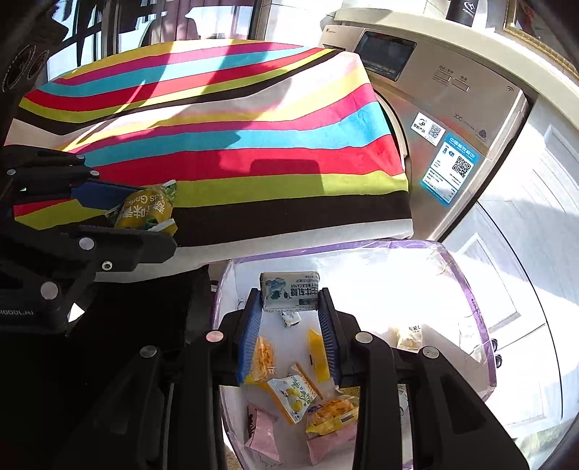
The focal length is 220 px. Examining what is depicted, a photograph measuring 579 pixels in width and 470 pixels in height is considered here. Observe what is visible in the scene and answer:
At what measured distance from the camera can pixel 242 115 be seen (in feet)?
1.193

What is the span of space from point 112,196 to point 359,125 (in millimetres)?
359

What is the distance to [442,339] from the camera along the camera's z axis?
265 mm

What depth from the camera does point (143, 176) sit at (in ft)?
0.697

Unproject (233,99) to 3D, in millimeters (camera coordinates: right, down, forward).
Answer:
(-127, -309, 408)

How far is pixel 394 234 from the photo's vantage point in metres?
0.245

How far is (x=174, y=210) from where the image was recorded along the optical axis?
0.620 ft

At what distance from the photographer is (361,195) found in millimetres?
257

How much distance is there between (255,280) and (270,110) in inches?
12.92

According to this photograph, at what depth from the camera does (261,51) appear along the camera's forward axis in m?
0.463

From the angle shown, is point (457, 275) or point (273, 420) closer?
point (273, 420)

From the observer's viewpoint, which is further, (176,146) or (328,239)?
(176,146)

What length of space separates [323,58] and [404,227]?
41.4cm

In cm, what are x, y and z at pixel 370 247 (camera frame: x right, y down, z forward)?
(9.5, 0.8, 26.0)

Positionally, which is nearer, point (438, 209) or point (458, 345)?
point (458, 345)

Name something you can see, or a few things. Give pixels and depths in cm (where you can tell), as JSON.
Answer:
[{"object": "clear bin", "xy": [474, 312]}, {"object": "grey milk candy packet", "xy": [290, 291], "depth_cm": 11.4}]

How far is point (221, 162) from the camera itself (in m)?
0.251

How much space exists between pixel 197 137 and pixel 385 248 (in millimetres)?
306
